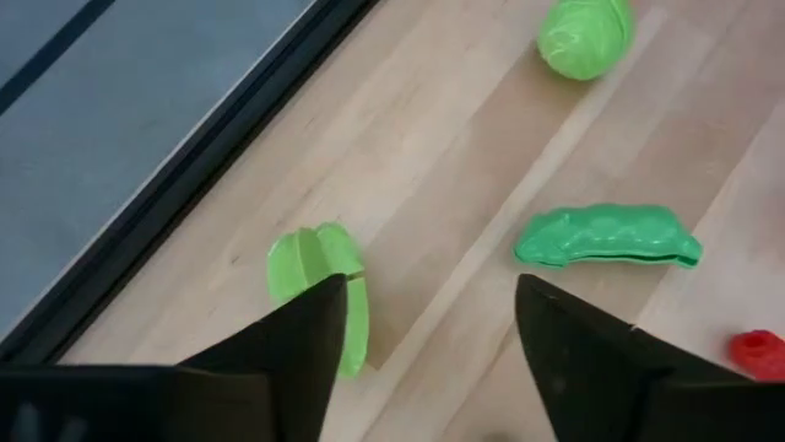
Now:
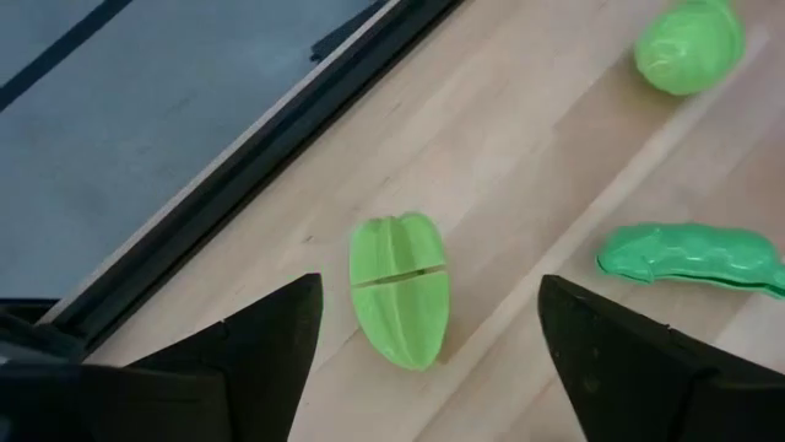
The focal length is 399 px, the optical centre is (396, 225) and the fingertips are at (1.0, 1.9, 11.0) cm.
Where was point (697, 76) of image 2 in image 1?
[593, 61]
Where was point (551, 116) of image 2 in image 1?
[466, 110]
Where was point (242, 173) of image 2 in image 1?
[161, 201]
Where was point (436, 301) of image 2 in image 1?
[356, 309]
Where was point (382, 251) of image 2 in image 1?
[295, 265]
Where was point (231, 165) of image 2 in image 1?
[149, 192]
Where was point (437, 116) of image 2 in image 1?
[353, 123]
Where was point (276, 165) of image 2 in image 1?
[196, 190]
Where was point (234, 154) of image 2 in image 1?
[151, 183]
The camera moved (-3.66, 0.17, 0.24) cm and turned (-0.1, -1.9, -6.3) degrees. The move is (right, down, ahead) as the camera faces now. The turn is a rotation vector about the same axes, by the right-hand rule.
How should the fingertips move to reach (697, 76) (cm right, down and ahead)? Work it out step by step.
Same point in image 1: (593, 61)
Lens distortion: small
With the camera's turn undone = (593, 61) rotated by (0.1, 1.9, 6.3) degrees = (627, 81)
Parallax in x = 627 - 697 = -70 px
Pixels from centre = 627 - 396 = 231 px
Depth = (focal length * move right - pixels from centre * move ahead) / parallax = (399 * (-3.66) - 231 * 0.24) / (-70) = (-1460.34 - 55.44) / (-70) = -1515.78 / (-70) = 21.7 cm
Right of the camera ~ 16.6 cm
Down from the camera ~ -8.2 cm
From the fingertips = (right, down, depth) - fingertips = (16.6, -8.2, 21.7) - (1.0, 1.9, 11.0) = (15.6, -10.1, 10.7) cm
Is that point where the fingertips would close? no
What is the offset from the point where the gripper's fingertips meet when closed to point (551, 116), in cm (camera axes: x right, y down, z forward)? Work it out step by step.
Same point in image 1: (466, 110)
Lens distortion: small
With the camera's turn undone = (466, 110) rotated by (0.1, 1.9, 6.3) degrees = (492, 118)
Parallax in x = 492 - 551 = -59 px
Pixels from centre = 492 - 396 = 96 px
Depth = (focal length * move right - pixels from centre * move ahead) / parallax = (399 * (-3.66) - 96 * 0.24) / (-59) = (-1460.34 - 23.04) / (-59) = -1483.38 / (-59) = 25.1 cm
Right of the camera = (x - centre x) * depth / focal length = (551 - 396) * 25.1 / 399 = 9.8 cm
Down from the camera = (y - centre y) * depth / focal length = (116 - 225) * 25.1 / 399 = -6.9 cm
From the fingertips = (right, down, depth) - fingertips = (9.8, -6.9, 25.1) - (1.0, 1.9, 11.0) = (8.8, -8.8, 14.1) cm
Is that point where the fingertips would close? no
